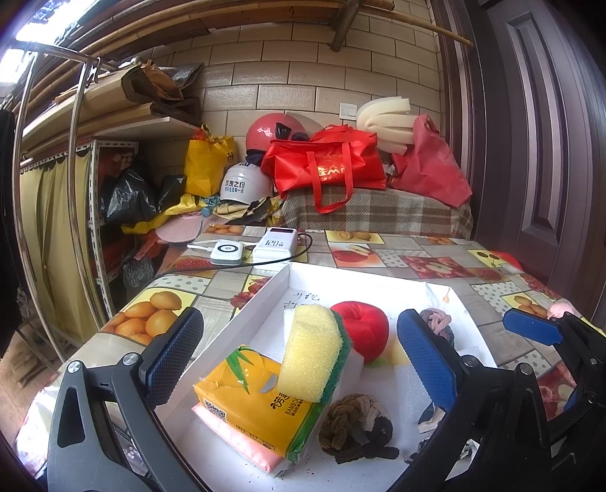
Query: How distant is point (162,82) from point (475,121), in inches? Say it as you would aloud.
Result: fifty inches
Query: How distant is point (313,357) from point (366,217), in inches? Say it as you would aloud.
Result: twenty-eight inches
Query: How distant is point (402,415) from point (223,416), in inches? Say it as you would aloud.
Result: five inches
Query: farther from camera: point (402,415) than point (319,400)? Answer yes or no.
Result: yes
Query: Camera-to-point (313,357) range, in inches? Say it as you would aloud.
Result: four inches
